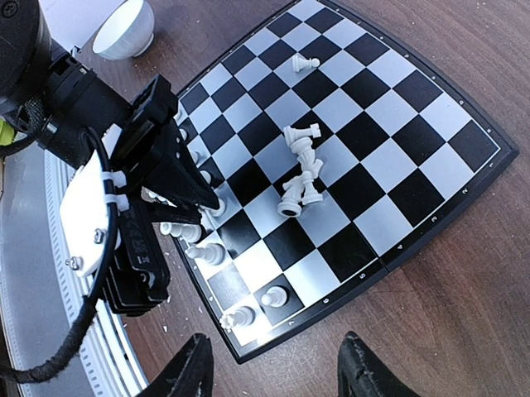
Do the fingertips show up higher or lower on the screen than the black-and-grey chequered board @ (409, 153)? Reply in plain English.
The fingertips are lower in the photo.

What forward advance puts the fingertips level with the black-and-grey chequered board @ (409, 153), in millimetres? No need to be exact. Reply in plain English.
It's 125 mm.

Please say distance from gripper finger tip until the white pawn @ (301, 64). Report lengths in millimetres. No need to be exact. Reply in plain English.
Something like 227 mm.

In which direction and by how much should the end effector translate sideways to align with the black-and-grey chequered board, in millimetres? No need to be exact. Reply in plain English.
About 102 mm right, I think.

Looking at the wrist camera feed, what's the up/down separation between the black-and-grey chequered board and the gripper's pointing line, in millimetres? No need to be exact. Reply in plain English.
Target offset 40 mm up.

